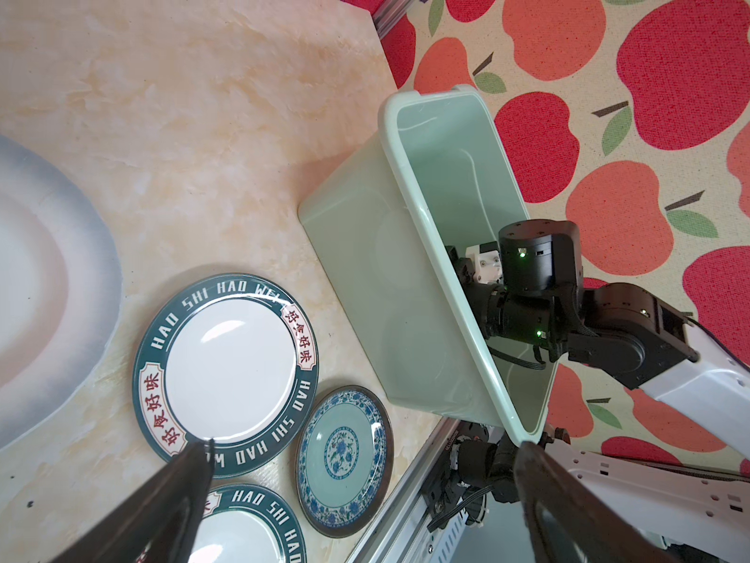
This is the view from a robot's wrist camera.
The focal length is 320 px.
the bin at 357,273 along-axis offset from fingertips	28.6 cm
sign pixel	Not in this picture
